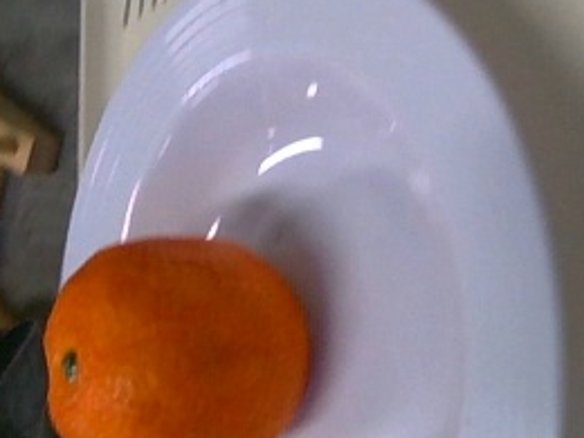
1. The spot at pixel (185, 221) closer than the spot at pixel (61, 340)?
no
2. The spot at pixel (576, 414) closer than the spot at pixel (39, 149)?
yes
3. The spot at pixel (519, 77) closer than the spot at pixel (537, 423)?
no
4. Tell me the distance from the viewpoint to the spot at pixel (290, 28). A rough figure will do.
approx. 0.26 meters
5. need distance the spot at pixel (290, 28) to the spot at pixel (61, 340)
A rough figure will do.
approx. 0.11 meters
